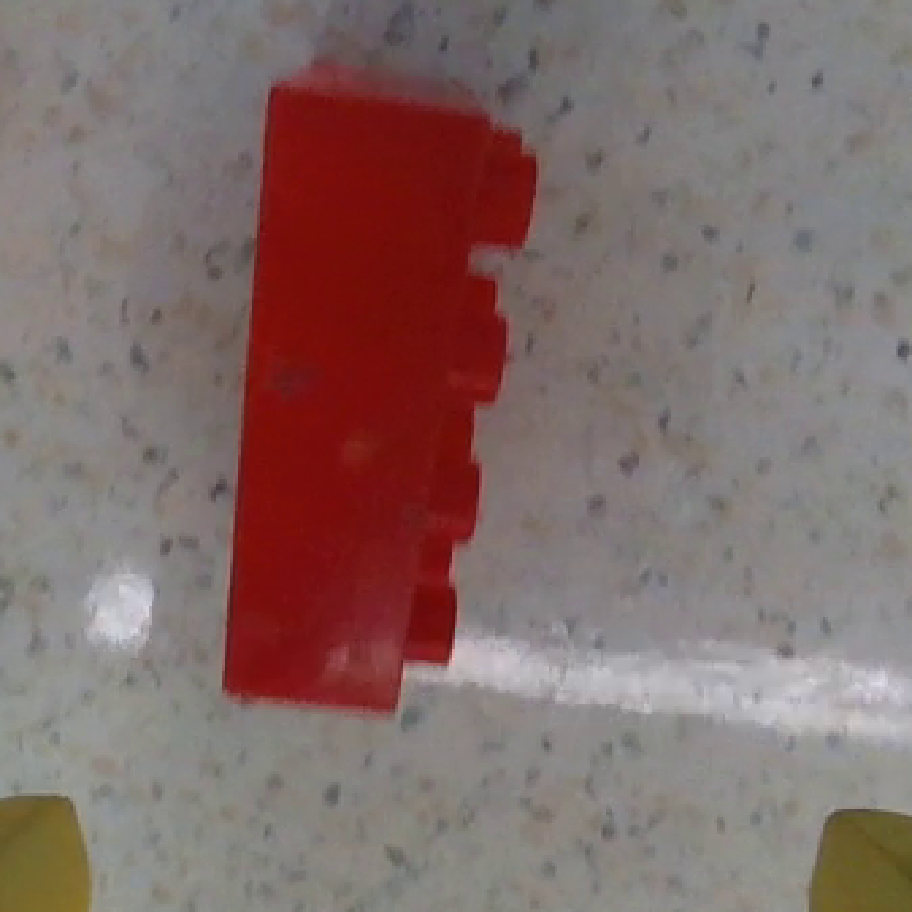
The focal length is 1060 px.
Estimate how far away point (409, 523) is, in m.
0.105
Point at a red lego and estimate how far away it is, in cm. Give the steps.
Position in the image: (366, 396)
Edges: (244, 381), (492, 400)
Apparent size = √((492 - 244)² + (400 - 381)²) = 249 px
Physical size ≈ 2.4 cm
Distance = focal length × physical size / apparent size = 1060 × 2.4 / 249 = 10.2 cm
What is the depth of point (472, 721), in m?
0.154
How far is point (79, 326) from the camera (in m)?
0.129
